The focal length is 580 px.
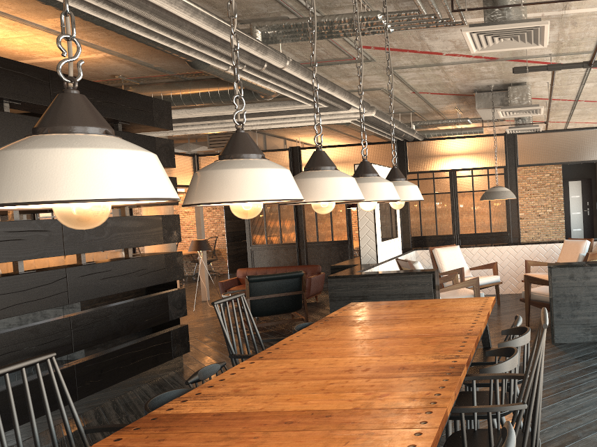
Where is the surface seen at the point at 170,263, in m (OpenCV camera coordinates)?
(-1.21, 0.41, 6.51)

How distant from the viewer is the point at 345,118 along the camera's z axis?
25.1 ft

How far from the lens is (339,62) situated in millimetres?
6306

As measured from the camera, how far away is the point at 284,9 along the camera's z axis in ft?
15.6

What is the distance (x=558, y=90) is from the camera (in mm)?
7779

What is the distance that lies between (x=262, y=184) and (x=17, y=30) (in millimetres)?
4442

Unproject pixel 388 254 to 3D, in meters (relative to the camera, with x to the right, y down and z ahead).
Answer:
(1.19, 0.42, 7.95)

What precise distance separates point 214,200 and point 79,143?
23.5 inches

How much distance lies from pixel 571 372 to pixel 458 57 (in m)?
3.48

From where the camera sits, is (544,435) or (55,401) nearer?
(544,435)

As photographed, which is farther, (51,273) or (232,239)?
(232,239)

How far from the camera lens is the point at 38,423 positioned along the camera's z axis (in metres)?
5.07

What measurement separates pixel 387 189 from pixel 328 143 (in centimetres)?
1075

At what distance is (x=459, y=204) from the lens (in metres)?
11.0

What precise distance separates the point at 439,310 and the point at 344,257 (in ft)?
26.3

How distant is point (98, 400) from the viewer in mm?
5614

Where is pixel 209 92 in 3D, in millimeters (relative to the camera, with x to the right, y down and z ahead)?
(-877, -1375, 6702)

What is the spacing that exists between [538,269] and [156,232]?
5677 mm

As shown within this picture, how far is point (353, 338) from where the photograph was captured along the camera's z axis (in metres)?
3.36

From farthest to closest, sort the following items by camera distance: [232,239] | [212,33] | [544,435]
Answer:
[232,239] > [212,33] > [544,435]

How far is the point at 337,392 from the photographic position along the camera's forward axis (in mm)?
2386

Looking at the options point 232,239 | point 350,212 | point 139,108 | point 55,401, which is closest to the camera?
point 55,401

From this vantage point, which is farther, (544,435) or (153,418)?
(544,435)
